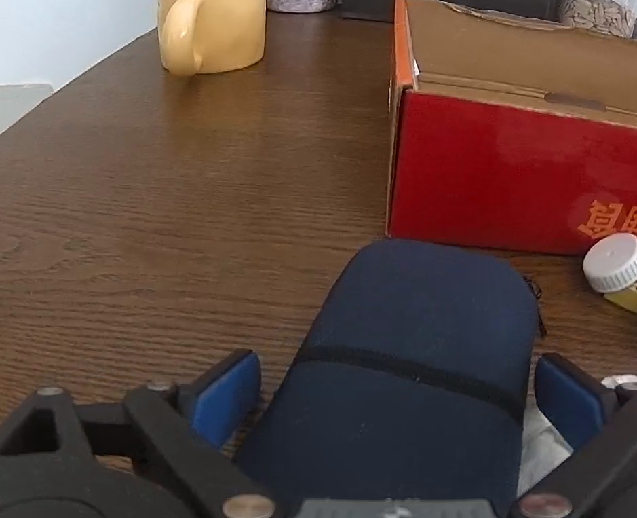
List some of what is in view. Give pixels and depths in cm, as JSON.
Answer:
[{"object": "navy pouch", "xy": [416, 364], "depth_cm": 13.1}, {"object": "open red carton", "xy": [572, 161], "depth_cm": 18.0}]

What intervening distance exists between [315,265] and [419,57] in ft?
0.797

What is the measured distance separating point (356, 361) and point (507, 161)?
4.12 inches

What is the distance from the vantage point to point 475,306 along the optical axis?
0.483ft

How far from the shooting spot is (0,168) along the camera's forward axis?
275 millimetres

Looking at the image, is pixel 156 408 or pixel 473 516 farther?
pixel 156 408

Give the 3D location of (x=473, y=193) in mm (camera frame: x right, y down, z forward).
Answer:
(63, -26, 198)

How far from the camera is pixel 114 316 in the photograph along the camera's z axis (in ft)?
0.611

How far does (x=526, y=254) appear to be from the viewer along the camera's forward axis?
216 mm

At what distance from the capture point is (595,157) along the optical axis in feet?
0.580

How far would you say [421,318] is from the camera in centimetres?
14.5

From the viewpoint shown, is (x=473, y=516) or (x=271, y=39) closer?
(x=473, y=516)

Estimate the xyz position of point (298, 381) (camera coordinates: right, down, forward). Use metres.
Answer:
(-0.006, 0.033, 0.133)

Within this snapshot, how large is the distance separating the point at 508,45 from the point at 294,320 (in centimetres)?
29.9

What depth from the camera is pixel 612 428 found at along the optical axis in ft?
0.246

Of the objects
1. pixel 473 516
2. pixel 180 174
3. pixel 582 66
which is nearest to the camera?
pixel 473 516

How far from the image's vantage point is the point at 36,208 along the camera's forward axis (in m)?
0.242

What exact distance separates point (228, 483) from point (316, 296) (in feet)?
0.425
